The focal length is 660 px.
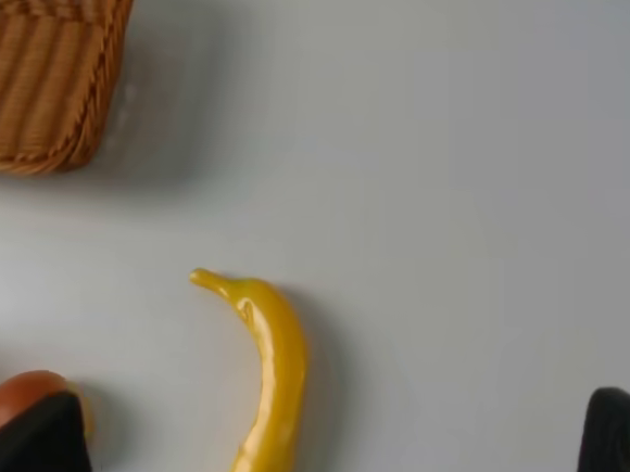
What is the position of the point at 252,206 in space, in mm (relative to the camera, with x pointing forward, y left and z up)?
(507, 48, 23)

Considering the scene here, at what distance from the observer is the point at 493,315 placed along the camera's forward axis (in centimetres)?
47.0

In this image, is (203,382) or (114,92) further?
(114,92)

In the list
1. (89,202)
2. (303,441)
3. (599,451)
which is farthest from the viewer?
(89,202)

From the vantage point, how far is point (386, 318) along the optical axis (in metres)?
0.471

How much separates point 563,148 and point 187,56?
1.034 feet

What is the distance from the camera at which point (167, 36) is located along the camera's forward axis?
1.871 ft

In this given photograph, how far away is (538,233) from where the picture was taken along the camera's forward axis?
0.494 metres

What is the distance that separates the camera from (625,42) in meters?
0.560

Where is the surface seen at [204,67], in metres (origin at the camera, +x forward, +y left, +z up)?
(0.558, 0.092, 0.141)

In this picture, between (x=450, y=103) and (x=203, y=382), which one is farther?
(x=450, y=103)

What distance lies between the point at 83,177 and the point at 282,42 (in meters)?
0.200

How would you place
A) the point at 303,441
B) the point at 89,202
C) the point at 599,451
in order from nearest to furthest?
the point at 599,451
the point at 303,441
the point at 89,202

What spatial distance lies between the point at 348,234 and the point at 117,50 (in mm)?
223

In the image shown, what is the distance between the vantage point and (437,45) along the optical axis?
562 mm

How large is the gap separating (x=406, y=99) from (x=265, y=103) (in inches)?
4.54

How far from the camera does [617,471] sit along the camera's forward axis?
4.15 inches

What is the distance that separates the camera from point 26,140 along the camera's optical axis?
51.3cm

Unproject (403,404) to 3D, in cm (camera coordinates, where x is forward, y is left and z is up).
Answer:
(44.8, -6.0, -11.4)

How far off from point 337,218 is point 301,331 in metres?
0.098

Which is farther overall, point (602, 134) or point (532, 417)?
point (602, 134)

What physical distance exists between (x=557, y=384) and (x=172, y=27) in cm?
41.9

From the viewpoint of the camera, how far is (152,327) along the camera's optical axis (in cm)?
47.2
